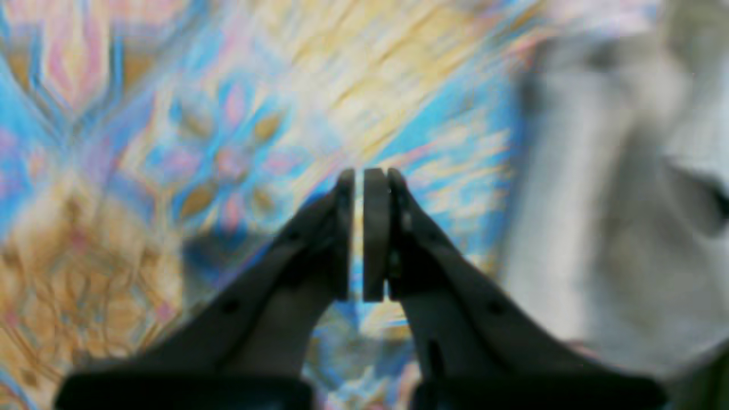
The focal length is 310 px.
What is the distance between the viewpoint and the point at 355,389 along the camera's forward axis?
0.169 metres

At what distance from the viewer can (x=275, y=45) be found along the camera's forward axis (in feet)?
0.482

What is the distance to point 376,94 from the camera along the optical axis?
0.534 feet

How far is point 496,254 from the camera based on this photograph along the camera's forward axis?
0.187 m

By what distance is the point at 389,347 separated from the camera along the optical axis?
0.173 m

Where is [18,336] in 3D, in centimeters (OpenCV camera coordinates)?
(-14.9, 5.4, 12.7)

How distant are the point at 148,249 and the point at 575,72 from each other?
0.856 feet

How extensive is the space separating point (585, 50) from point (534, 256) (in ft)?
0.455

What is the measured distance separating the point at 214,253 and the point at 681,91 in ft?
1.055

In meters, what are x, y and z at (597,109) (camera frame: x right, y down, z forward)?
(0.147, -0.065, 0.200)

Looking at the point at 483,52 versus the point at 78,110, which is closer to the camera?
the point at 78,110

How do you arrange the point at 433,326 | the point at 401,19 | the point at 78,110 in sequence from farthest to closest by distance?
the point at 401,19
the point at 78,110
the point at 433,326

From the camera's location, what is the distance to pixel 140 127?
0.134 m

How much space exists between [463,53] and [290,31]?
9.5cm

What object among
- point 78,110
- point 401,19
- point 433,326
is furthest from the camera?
point 401,19

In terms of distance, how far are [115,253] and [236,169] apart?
0.063 meters

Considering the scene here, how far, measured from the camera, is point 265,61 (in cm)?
14.6

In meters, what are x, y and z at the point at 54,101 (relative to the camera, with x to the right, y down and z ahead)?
(-0.130, -0.044, 0.125)

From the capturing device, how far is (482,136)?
7.15 inches

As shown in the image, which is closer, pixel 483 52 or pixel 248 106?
pixel 248 106

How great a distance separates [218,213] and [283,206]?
3.0cm

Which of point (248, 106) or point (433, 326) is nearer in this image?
point (433, 326)

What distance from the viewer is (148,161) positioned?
0.135 meters
